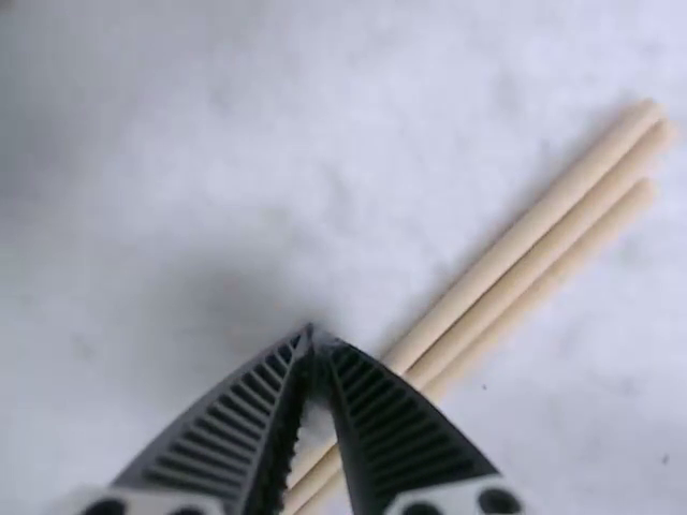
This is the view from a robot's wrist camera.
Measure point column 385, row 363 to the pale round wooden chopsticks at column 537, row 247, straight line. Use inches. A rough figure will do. 2 inches
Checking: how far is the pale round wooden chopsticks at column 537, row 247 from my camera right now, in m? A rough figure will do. 0.11 meters
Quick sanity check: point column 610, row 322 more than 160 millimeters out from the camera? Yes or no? no
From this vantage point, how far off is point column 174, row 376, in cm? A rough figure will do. 13 centimeters
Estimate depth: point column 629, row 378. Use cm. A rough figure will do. 13 centimeters
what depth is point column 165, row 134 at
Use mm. 98 millimeters
